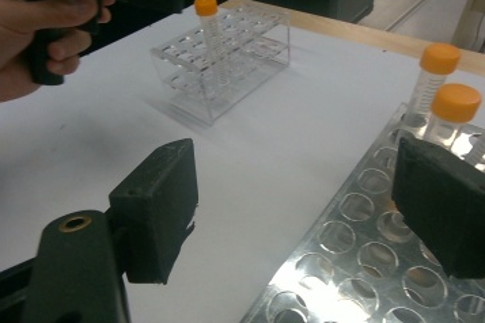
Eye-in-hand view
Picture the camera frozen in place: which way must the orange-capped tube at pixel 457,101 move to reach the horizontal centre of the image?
left
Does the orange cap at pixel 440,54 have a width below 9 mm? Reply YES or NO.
NO
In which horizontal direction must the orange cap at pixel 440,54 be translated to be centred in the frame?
left
